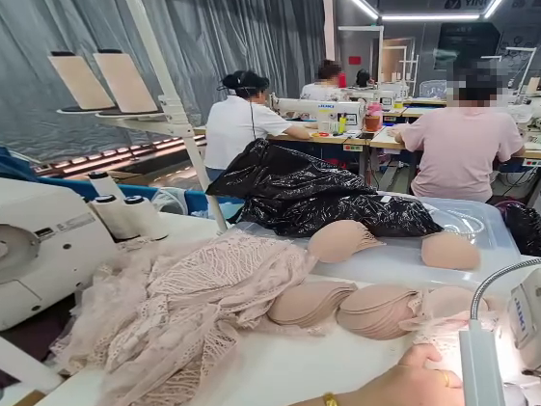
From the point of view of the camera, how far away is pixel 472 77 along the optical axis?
4290mm

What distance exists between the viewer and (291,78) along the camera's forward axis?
445.7cm

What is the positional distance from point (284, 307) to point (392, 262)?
210mm

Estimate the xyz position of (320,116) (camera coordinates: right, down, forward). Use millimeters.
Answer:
(279, -624, 1683)

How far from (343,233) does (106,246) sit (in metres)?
0.37

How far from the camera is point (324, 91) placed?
7.613 ft

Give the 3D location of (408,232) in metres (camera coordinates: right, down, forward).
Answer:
(0.252, 0.071, 0.507)

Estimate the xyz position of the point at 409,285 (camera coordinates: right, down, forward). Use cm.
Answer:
(20.3, 16.4, 39.9)

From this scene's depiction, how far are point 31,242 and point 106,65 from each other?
34.3 centimetres

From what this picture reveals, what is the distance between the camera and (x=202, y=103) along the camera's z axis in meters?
3.52

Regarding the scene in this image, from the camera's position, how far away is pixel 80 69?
25.16 inches

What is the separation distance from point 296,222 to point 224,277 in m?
0.19

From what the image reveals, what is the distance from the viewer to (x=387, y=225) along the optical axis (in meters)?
0.52

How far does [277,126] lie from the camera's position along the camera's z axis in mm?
1496

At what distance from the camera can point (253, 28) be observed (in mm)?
3674

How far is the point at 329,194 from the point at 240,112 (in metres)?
1.05

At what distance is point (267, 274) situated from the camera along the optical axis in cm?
45.3

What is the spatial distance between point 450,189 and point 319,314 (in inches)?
41.02
